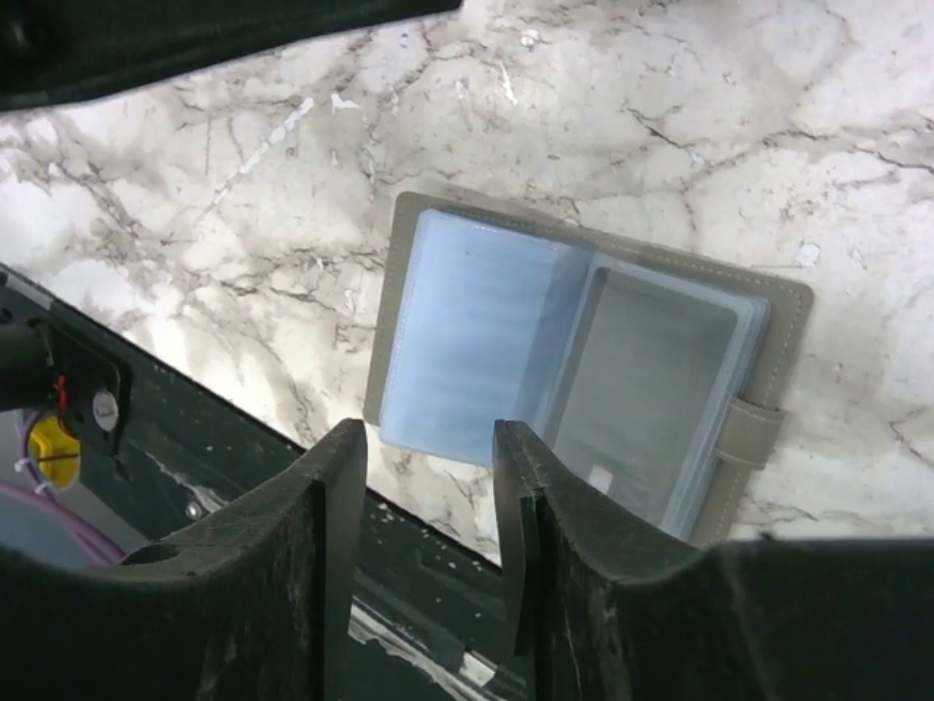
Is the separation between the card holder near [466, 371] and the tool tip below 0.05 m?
no
